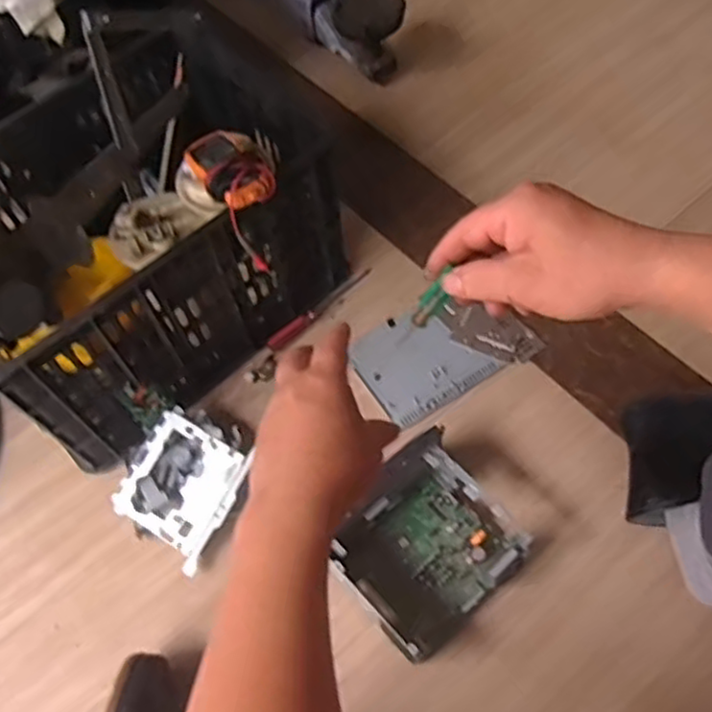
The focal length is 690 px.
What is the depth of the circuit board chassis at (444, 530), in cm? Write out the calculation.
Edges: (384, 464), (492, 593)
Physical size ≈ 19.5 cm
Size in pixels = √((492 - 384)² + (593 - 464)²) = 168 px
Depth = focal length · physical size / size in pixels = 690 · 19.5 / 168 = 80.1 cm
